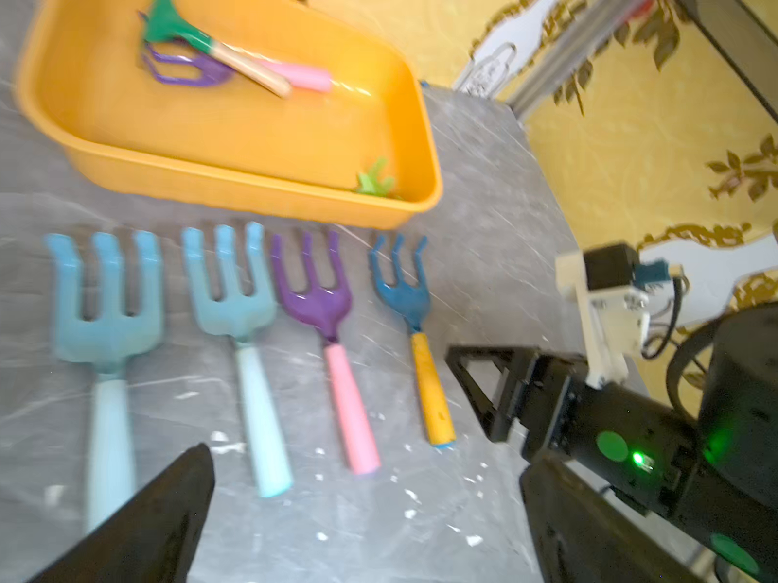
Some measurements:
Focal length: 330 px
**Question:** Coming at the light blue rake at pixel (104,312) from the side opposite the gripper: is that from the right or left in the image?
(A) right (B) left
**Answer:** (B) left

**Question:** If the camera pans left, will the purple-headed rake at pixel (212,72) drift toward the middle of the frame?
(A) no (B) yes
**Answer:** (B) yes

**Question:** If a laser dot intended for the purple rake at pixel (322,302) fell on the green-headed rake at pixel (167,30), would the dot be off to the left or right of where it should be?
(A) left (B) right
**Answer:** (A) left

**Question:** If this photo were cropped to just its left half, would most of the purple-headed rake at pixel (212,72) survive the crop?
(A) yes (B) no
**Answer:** (A) yes

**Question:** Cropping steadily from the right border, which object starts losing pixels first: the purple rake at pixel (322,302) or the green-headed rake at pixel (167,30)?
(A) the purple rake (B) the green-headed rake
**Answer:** (A) the purple rake

